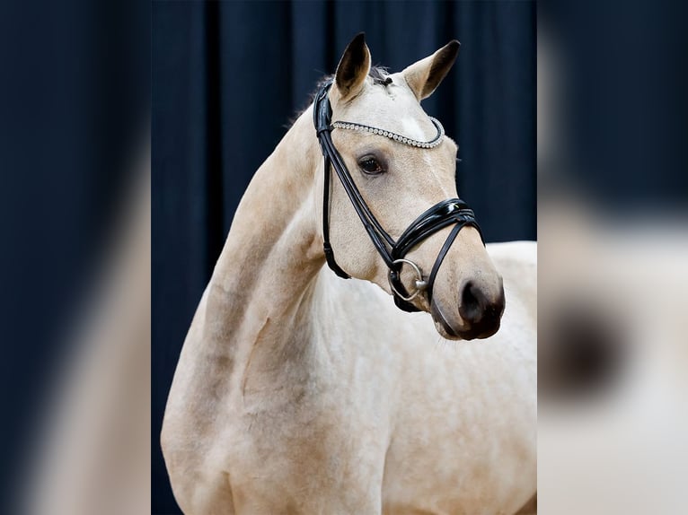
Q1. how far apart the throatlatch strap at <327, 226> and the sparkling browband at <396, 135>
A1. Approximately 0.8 feet.

